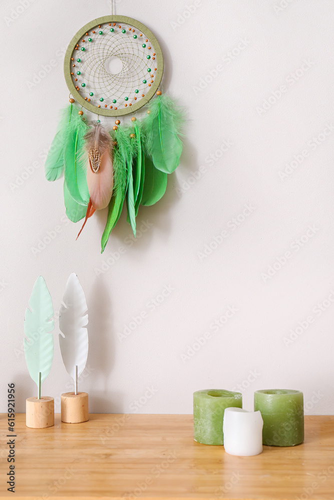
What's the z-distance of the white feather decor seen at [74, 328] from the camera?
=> 100 cm.
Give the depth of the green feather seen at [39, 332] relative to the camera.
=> 99 cm.
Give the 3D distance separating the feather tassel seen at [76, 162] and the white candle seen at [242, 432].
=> 50 cm.
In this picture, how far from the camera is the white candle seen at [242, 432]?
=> 84 cm.
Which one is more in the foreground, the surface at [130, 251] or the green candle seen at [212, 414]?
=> The green candle seen at [212, 414].
